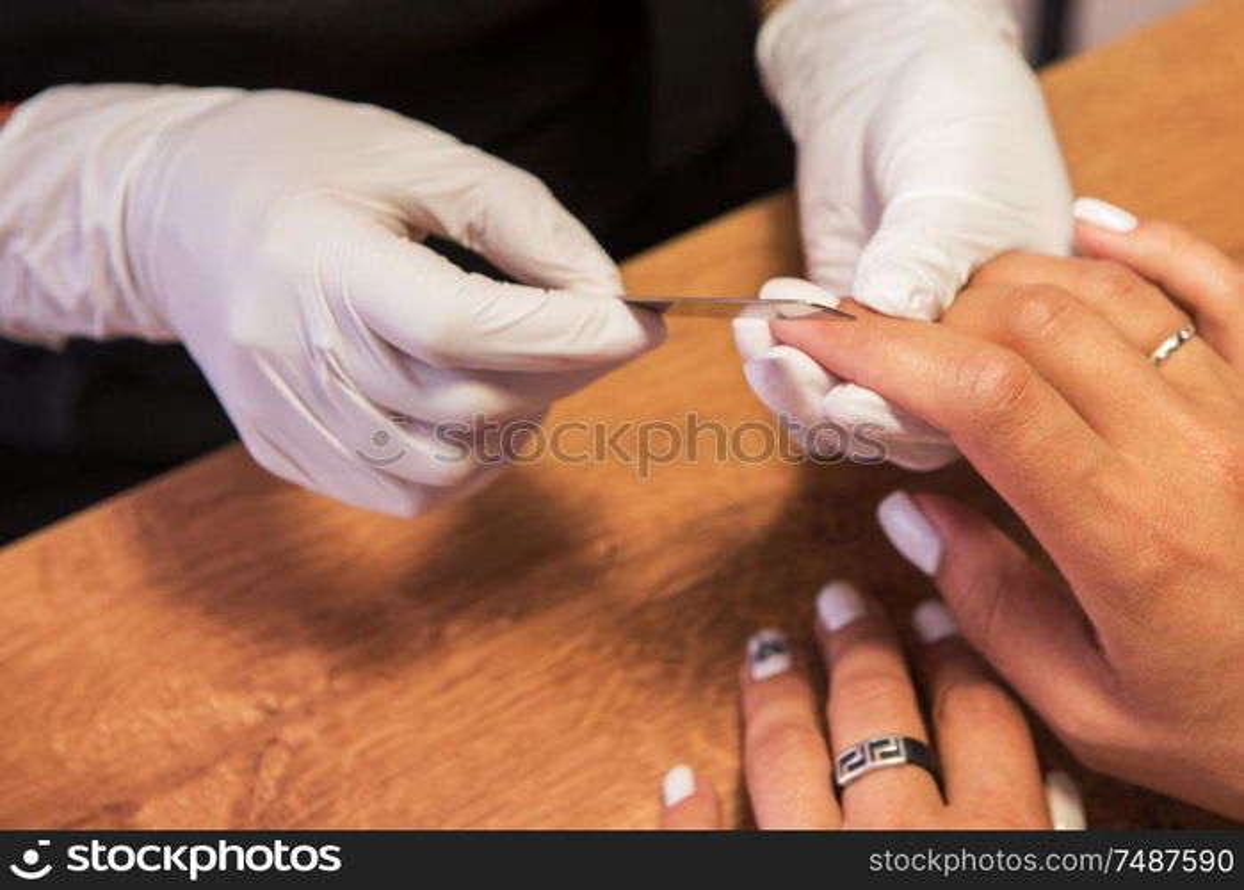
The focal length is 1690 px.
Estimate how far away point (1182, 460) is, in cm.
37.3
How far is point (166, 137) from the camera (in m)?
0.43
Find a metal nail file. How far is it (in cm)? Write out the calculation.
Position in the image: (735, 307)
Edge pixels: (620, 298), (855, 317)
Size in pixels = √((855 - 620)² + (317 - 298)²) = 236 px
Actual size ≈ 5.4 cm
Depth = focal length × actual size / size in pixels = 1690 × 5.4 / 236 = 38.7 cm
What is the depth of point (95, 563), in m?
0.42
